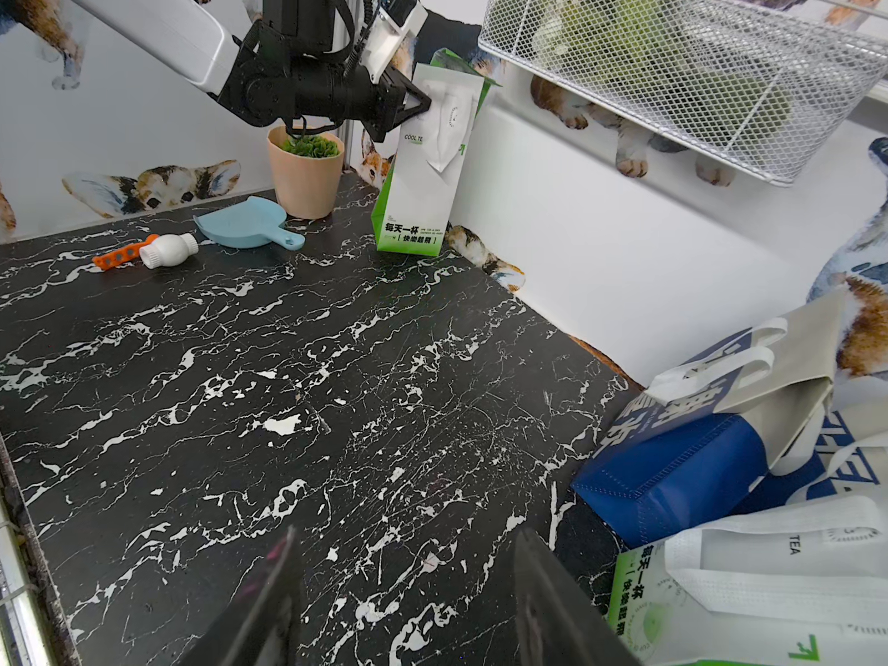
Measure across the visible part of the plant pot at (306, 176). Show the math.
Real span: about 11.9 cm
Edges: (271, 169), (339, 179)
Apparent span = sqrt((339 - 271)^2 + (179 - 169)^2) = 69 px
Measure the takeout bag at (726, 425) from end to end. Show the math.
Real span: about 25.7 cm
Edges: (586, 502), (835, 367)
Apparent span = sqrt((835 - 586)^2 + (502 - 367)^2) = 283 px
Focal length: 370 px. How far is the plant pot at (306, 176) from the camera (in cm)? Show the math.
Depth = focal length * real span / apparent span = 370 * 11.9 / 69 = 63.8 cm
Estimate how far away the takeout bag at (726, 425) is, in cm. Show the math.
Depth = focal length * real span / apparent span = 370 * 25.7 / 283 = 33.6 cm
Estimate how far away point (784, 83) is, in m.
0.33
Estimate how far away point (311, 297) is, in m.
0.58
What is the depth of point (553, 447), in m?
0.49
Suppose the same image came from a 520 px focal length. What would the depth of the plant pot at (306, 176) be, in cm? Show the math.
Depth = focal length * real span / apparent span = 520 * 11.9 / 69 = 89.7 cm
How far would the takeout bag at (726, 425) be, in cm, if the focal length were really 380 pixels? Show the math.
Depth = focal length * real span / apparent span = 380 * 25.7 / 283 = 34.5 cm
